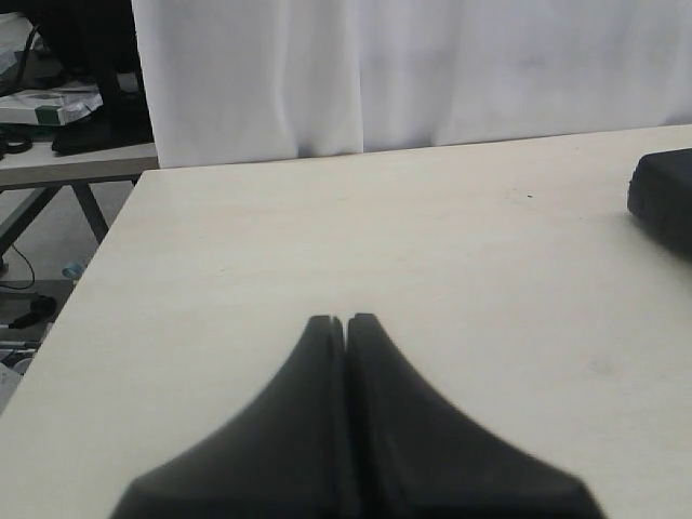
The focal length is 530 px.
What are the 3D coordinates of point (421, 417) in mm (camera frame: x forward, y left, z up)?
(74, -11, -25)

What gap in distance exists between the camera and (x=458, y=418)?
7.3 cm

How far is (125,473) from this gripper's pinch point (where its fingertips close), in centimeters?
16.7

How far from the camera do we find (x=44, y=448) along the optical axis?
0.795 feet

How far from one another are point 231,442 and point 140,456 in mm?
203

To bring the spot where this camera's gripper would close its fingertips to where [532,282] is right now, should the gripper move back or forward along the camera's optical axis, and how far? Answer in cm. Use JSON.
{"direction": "forward", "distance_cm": 20.8}

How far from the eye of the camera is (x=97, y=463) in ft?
0.773

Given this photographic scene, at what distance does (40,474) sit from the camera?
0.765 ft

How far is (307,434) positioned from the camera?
69 millimetres

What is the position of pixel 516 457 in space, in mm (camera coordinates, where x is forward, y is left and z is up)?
(61, -20, -25)

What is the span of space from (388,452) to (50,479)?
22.8 cm

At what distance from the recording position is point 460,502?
0.050 meters

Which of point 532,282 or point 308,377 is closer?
point 308,377

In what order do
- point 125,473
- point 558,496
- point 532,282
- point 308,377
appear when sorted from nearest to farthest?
point 558,496, point 308,377, point 125,473, point 532,282

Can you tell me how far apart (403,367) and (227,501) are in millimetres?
47

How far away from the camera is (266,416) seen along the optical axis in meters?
0.075

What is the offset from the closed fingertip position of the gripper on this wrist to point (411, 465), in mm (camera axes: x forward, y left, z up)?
(-60, -6, 6)

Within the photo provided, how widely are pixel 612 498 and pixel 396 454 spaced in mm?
203

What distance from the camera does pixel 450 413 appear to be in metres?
0.074

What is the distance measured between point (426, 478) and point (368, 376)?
0.032m

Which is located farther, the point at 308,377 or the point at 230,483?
the point at 308,377

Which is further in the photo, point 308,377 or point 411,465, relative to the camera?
point 308,377

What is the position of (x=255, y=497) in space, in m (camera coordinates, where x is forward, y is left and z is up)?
(0.052, 0.009, -0.025)

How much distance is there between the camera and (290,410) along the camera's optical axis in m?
0.077

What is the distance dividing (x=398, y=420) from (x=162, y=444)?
20.7 centimetres

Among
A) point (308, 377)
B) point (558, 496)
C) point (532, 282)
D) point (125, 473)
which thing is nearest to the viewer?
point (558, 496)
